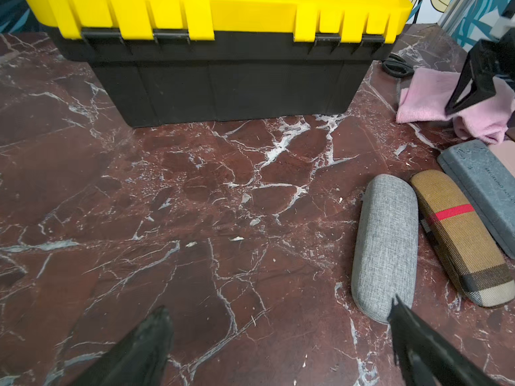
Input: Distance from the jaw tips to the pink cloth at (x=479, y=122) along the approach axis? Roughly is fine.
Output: 29 centimetres.
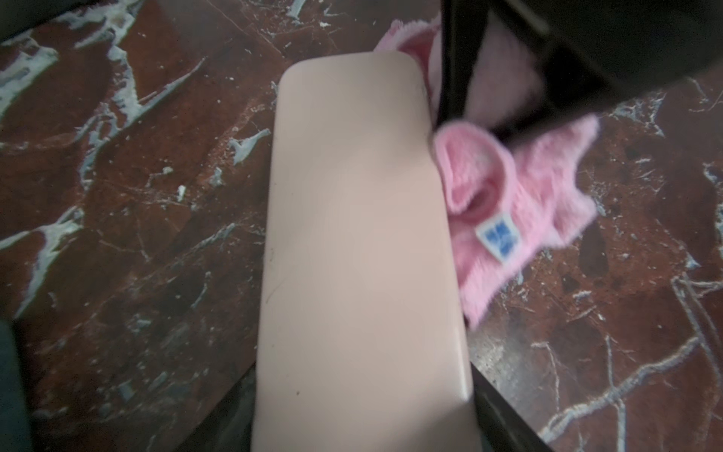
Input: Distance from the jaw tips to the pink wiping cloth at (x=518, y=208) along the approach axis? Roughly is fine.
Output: 3 centimetres.
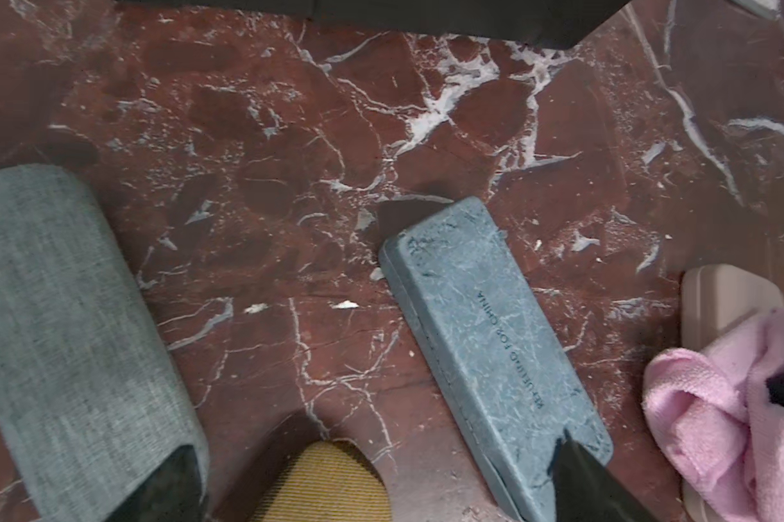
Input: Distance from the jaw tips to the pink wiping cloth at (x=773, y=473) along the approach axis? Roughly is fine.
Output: 9 centimetres.
